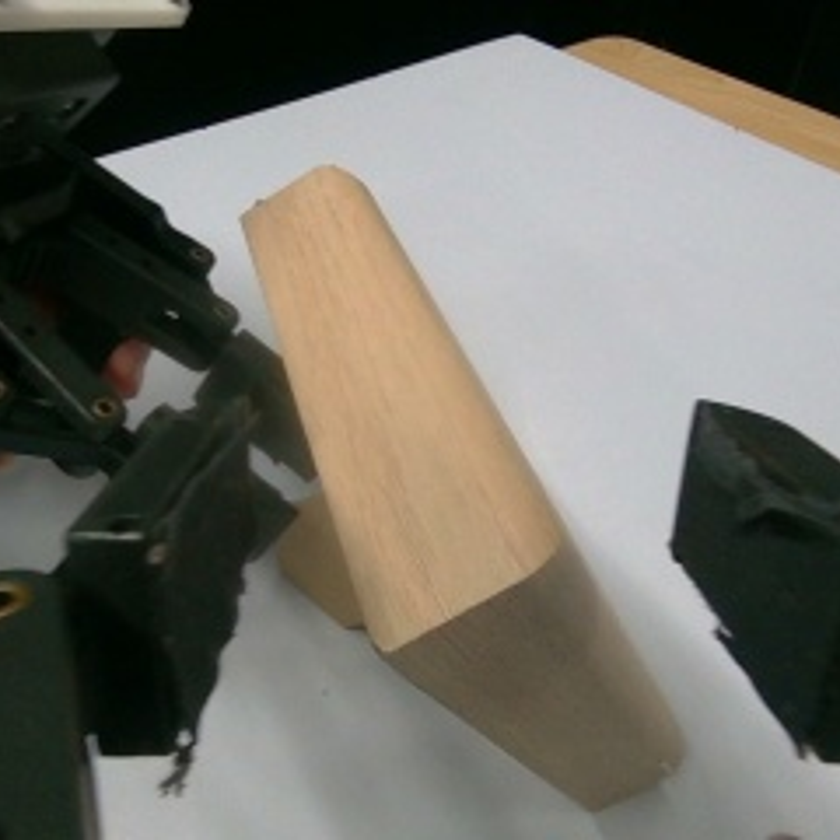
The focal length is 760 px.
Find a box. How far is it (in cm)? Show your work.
Location: (439, 509)
Opposite edges: (343, 557), (519, 456)
Size in the image = √((519 - 343)² + (557 - 456)²) = 203 px
True size ≈ 3.0 cm
Distance = focal length × true size / size in the image = 760 × 3.0 / 203 = 11.2 cm
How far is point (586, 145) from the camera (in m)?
0.43
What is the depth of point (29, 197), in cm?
18.4
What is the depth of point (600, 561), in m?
0.24
